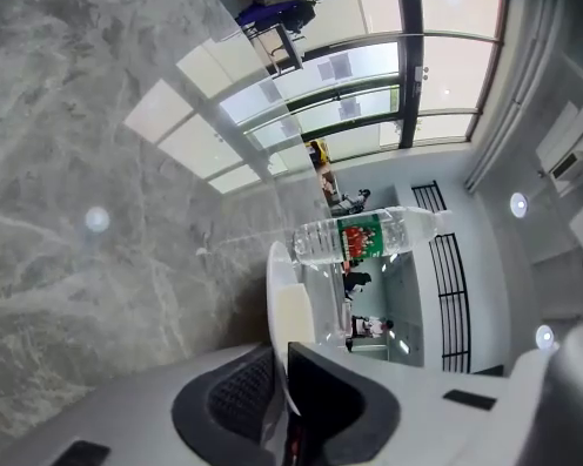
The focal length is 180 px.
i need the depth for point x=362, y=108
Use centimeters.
Approximately 334.0 centimeters.
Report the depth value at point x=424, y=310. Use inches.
Point x=424, y=310 sits about 147.5 inches away.
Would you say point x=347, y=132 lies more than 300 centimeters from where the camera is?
yes
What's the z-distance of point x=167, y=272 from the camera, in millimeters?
Roughly 82 millimeters from the viewpoint.
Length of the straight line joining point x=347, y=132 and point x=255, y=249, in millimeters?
The distance is about 4650 millimeters.
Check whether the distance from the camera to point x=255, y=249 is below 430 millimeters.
yes
